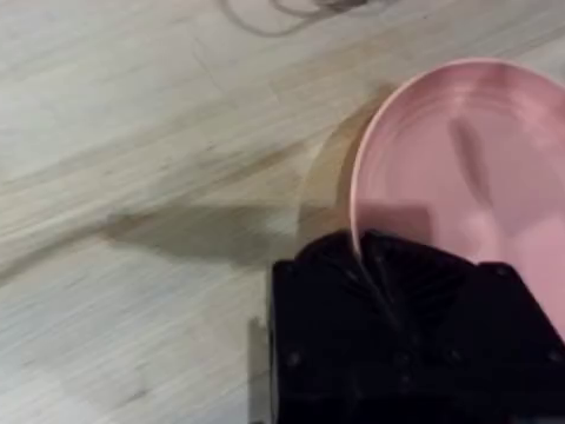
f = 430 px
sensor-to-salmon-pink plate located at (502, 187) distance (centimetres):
22.9
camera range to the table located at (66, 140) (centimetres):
21.0
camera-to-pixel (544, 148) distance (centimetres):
23.5
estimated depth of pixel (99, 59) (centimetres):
21.9
